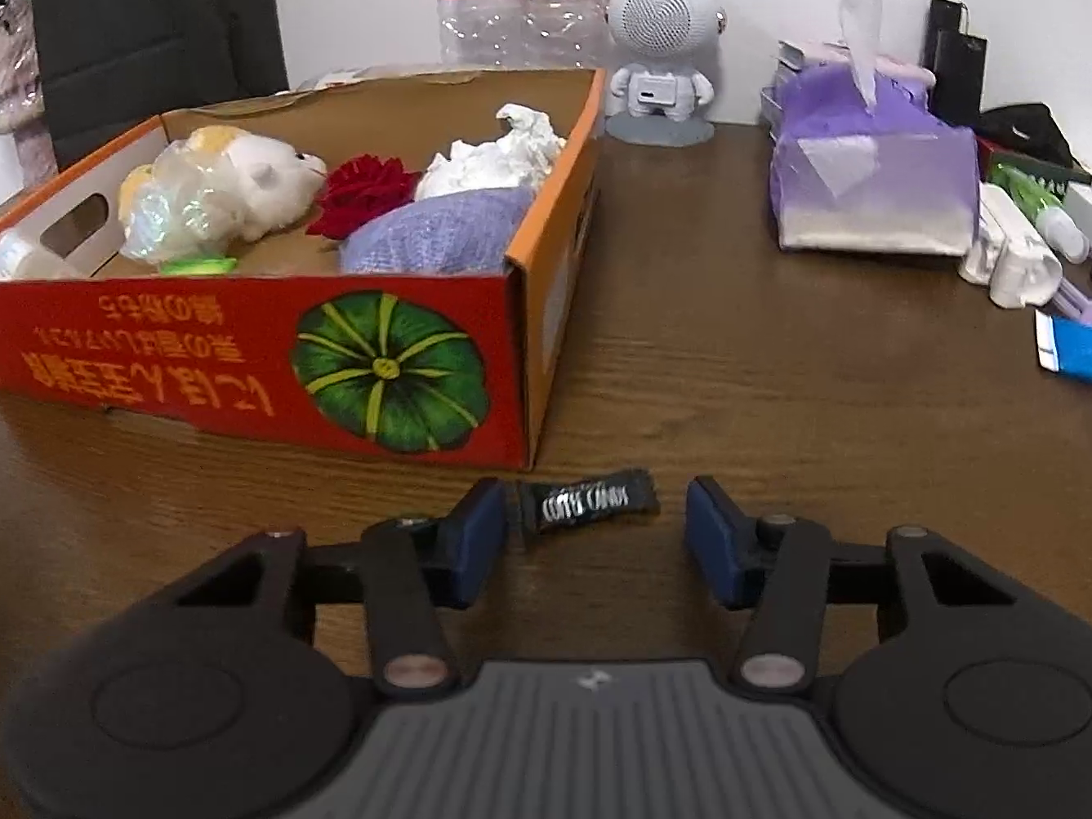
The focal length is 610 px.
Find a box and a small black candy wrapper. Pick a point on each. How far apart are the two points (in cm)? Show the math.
Box: pixel (202, 352), depth ≈ 16.2 cm
Small black candy wrapper: pixel (547, 507), depth ≈ 16.7 cm
Difference in the image plane ≈ 11.8 cm
Depth difference = 16.7 - 16.2 = 0.5 cm
Total distance = √(difference in the image plane² + depth difference²) = √(11.8² + 0.5²) = 11.8 cm
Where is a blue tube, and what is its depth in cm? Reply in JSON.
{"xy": [1074, 340], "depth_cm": 22.3}
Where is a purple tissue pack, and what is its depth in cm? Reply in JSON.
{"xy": [856, 179], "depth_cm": 25.5}
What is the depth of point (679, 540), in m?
0.165
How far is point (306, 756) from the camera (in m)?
0.040
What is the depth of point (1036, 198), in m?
0.296
